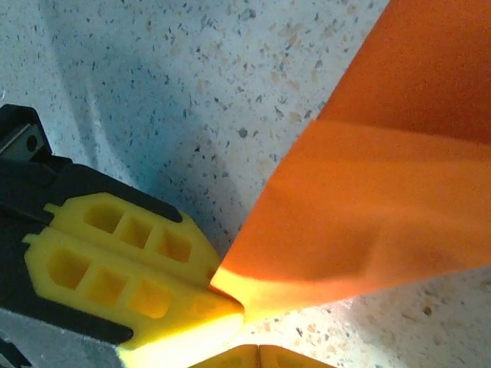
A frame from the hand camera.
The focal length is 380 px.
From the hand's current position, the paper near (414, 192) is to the right.
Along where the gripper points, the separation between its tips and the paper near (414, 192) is 14 millimetres.
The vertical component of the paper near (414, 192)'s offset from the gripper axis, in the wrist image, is 40 millimetres up.
